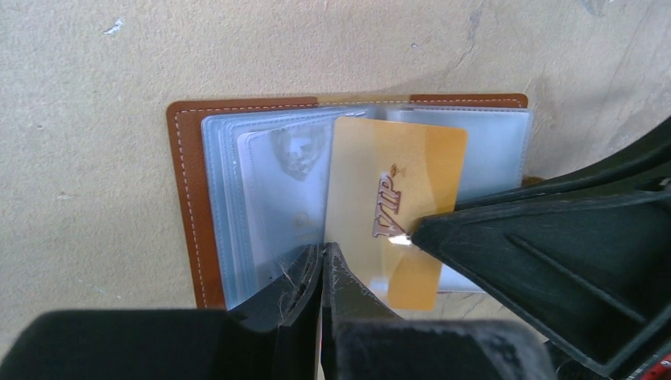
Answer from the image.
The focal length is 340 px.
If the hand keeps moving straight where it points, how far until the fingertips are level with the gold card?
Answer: 0.9 inches
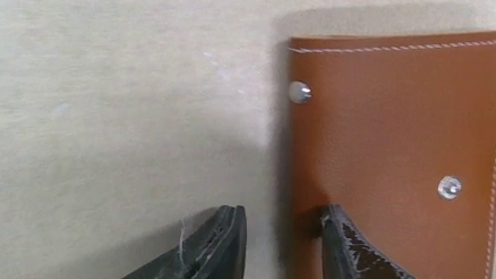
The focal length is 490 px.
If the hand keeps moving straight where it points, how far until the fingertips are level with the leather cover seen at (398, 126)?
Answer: 0.9 inches
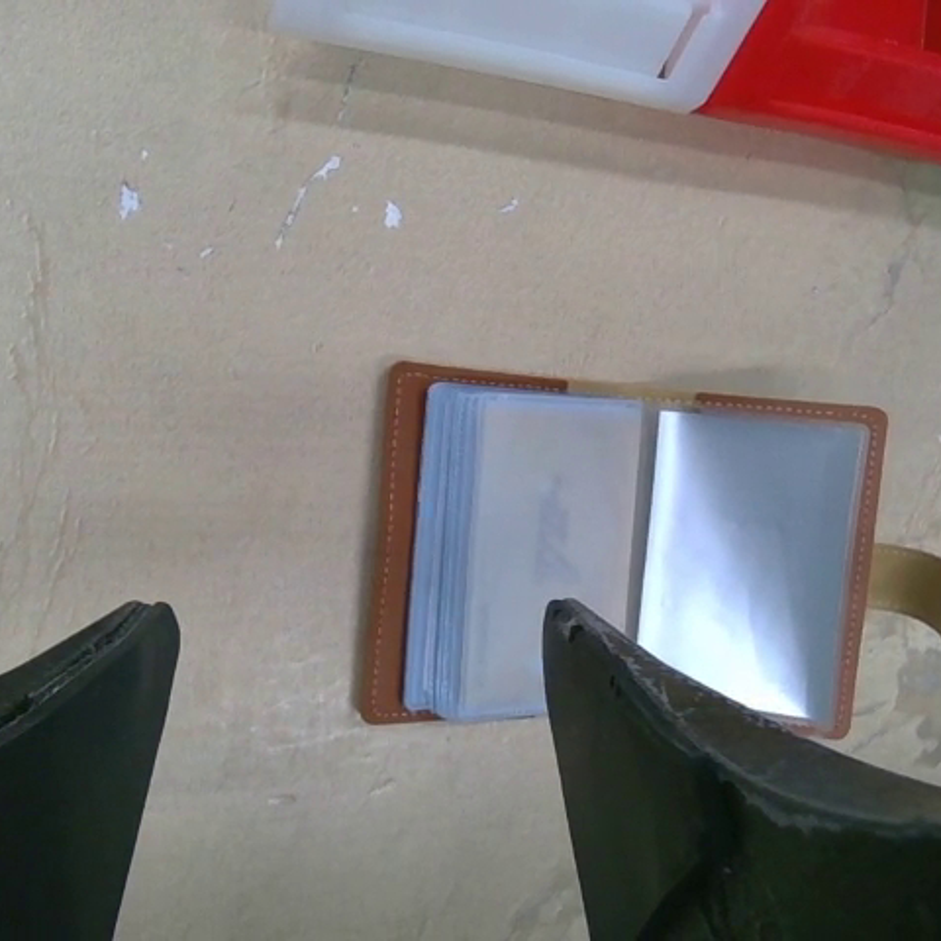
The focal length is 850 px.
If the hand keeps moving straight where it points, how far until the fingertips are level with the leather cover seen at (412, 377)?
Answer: 4.0 inches
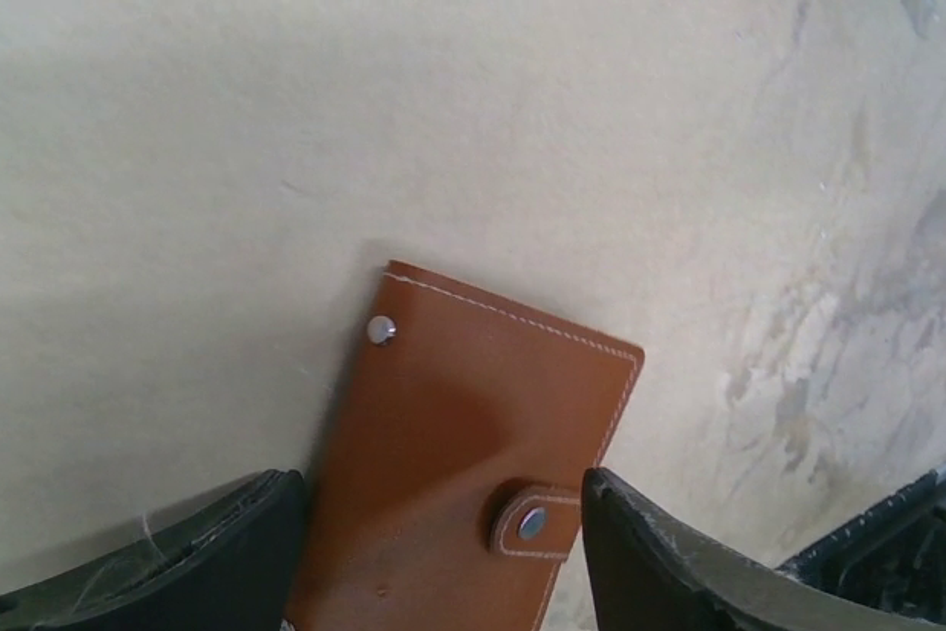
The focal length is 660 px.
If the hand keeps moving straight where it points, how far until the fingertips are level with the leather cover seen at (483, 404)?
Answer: 0.9 inches
